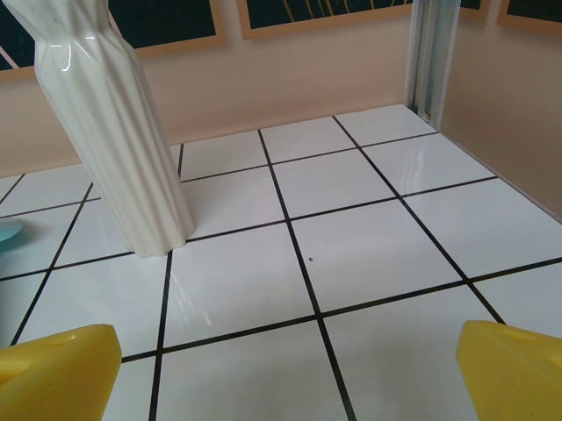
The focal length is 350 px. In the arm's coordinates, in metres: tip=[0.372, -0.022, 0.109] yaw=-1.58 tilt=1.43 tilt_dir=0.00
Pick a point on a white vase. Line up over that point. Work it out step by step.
White vase: pixel (114, 132)
Spot straight below the gripper: below the picture
Gap right in the picture ≈ -0.103 m
Gap up in the picture ≈ 0.149 m
Picture right, in the arm's axes = (cos(yaw), sin(yaw)) = (cos(-1.58), sin(-1.58)) = (-0.009, -1.000)
Picture up, in the arm's axes = (-sin(yaw), cos(yaw)) = (1.000, -0.009)
Move = gap right × picture right + gap up × picture up = -0.103 × (-0.009, -1.000) + 0.149 × (1.000, -0.009) = (0.150, 0.102) m
Goal = tip + move = (0.372, -0.022) + (0.150, 0.102) = (0.522, 0.080) m
Distance to move = √(0.150² + 0.102²) = 0.181 m
Lined up before the move (within 0.02 m)? 0.181 ≥ 0.02, so no
